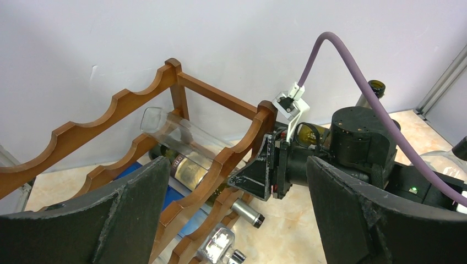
[request] would 10 centimetres of forward travel leave the gripper short of the scalloped rail near (73, 134)
Yes or no?
[reply] Yes.
[request] would 5.2 centimetres of forward travel leave the gripper short of the bottle near (454, 168)
Yes or no?
[reply] Yes.
[request] Figure out whether the bottle near (454, 168) lies left or right of the hand.
[reply] Right.
[request] From the jaws, how far left or right is the scalloped rail near (73, 134), in cm? A rough figure will do. Write numbers in words.
[reply] Twenty-three centimetres left.
